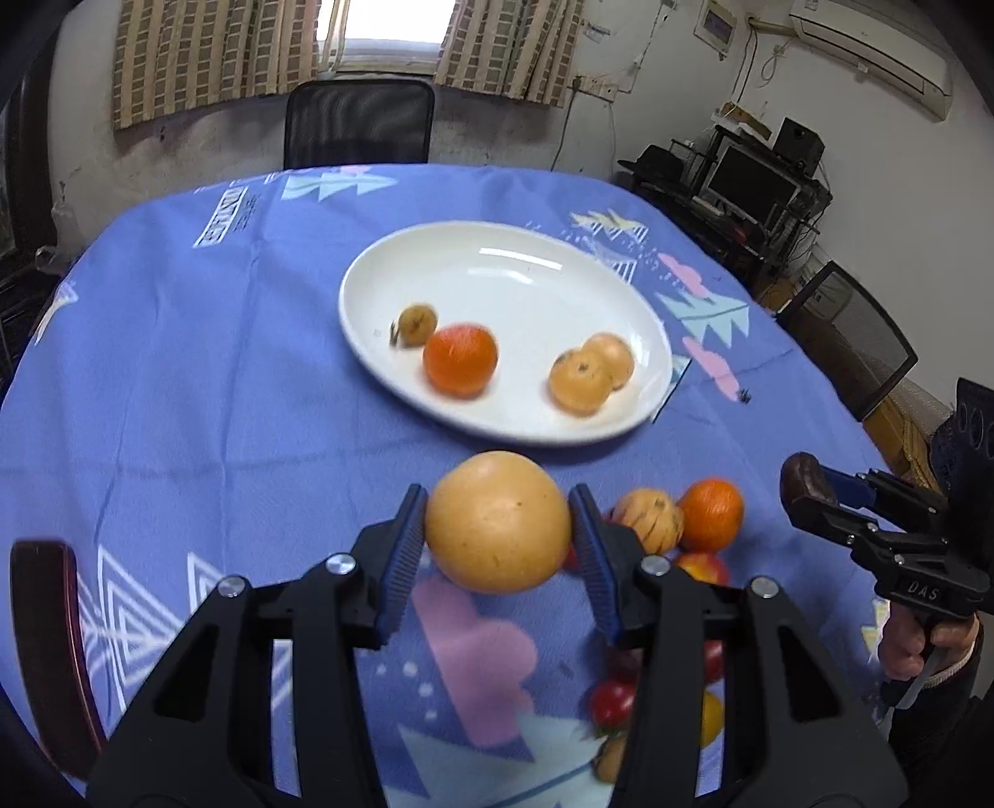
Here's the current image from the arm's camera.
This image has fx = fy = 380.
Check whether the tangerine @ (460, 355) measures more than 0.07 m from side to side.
no
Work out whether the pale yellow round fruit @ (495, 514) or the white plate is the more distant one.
white plate
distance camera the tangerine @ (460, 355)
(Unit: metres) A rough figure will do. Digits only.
0.22
